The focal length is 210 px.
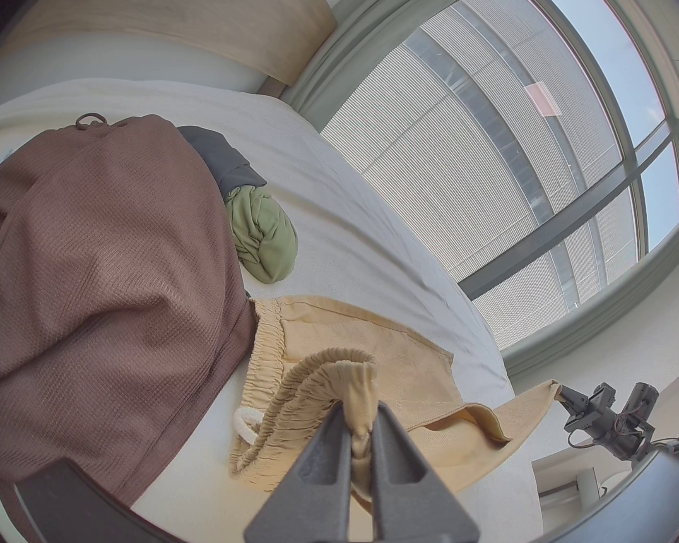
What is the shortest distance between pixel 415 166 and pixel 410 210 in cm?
26.2

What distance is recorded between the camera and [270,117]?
615 mm

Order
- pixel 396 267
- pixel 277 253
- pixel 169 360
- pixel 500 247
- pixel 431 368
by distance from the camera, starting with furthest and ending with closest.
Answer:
1. pixel 500 247
2. pixel 396 267
3. pixel 431 368
4. pixel 277 253
5. pixel 169 360

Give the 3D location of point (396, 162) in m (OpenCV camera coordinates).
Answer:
(0.304, -0.600, 1.088)

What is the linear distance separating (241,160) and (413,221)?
1166 millimetres

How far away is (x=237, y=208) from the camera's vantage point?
0.23 meters

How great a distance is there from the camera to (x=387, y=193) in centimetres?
119.7

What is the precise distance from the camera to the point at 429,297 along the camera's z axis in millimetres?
643

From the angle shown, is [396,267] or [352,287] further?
[396,267]

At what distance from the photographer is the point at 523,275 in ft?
3.80

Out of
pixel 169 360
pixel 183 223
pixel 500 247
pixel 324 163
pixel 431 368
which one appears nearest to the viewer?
pixel 169 360

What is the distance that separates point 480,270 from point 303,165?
52.94 inches

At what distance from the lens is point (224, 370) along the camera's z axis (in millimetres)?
151

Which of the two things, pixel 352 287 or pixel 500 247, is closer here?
pixel 352 287

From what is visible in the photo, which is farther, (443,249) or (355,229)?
(443,249)

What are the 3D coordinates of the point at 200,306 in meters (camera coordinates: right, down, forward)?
(-0.105, 0.025, 0.146)

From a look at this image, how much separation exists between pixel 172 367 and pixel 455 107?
1.38 metres

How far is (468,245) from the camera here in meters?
1.27

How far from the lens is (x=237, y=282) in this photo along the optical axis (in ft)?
0.66

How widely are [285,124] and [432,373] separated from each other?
0.87 m

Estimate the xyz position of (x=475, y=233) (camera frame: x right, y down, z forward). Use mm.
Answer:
(862, -260, 1216)

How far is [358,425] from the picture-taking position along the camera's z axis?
59 mm

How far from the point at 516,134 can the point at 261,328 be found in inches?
58.54
